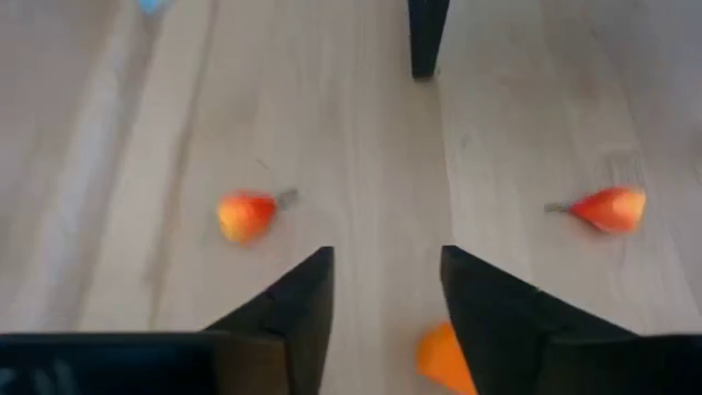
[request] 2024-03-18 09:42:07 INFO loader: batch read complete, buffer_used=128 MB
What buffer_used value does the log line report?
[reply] The log line reports a buffer_used value of 128 MB.
[request] Sideways, where's the spot at (443,358) compared to the fingertips? Report lengths in centimetres. Reply in plain English.
[reply] 3.4 centimetres to the right.
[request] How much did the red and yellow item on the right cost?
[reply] I can't tell its price from the photo.
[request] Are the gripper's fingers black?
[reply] Yes, they're black.
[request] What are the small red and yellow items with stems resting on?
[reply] They are resting on a pale, wood-like surface.
[request] How far must I push the gripper forward so the fingertips line up with the spot at (443,358)? Report lengths in centimetres. Reply in plain English.
[reply] Roughly 4.0 centimetres.
